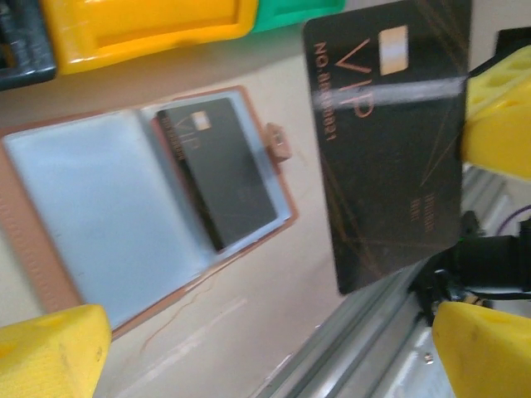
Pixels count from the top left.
Prompt: Compute the lateral displacement of the card holder at pixel (50, 283) from the center of the fingertips. In centimeters, please. Count right as positive.
Response: -9.5

Prompt: how much further forward from the jaw tips to the card holder at pixel (50, 283)
In centimeters, please.
Response: 4.0

